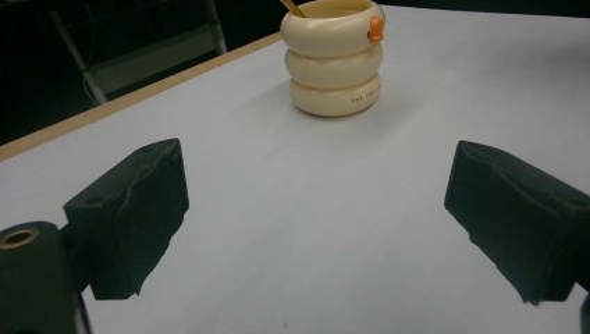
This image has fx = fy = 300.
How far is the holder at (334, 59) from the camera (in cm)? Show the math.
Actual size ≈ 9.6 cm
Edge pixels: (285, 58), (381, 58)
Size in pixels = 381 - 285 = 96 px
Distance = focal length * actual size / size in pixels = 300 * 9.6 / 96 = 30.0 cm
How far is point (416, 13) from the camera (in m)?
0.597
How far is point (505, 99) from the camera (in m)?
0.320
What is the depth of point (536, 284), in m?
0.066
